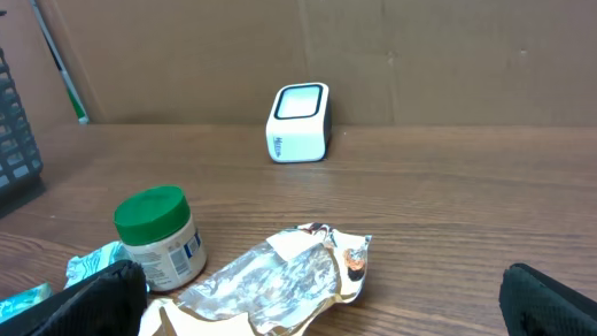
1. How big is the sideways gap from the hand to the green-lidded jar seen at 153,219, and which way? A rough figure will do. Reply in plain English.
6 in to the left to line up with the green-lidded jar seen at 153,219.
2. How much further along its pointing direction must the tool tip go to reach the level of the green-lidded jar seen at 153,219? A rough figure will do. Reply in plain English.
Roughly 8 in.
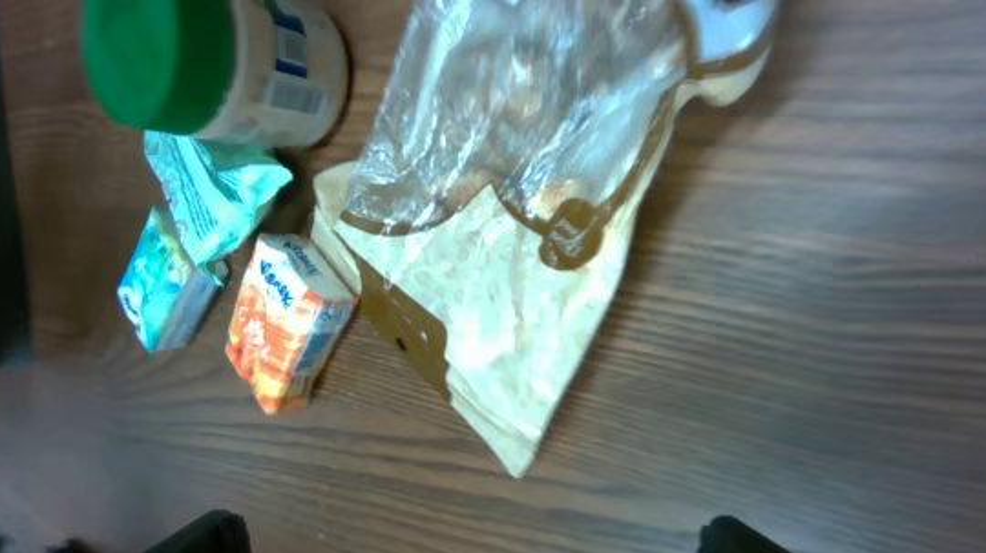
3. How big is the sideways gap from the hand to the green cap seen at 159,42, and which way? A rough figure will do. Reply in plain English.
4 in to the left to line up with the green cap seen at 159,42.
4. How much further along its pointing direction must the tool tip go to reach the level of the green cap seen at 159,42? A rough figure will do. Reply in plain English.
Roughly 6 in.
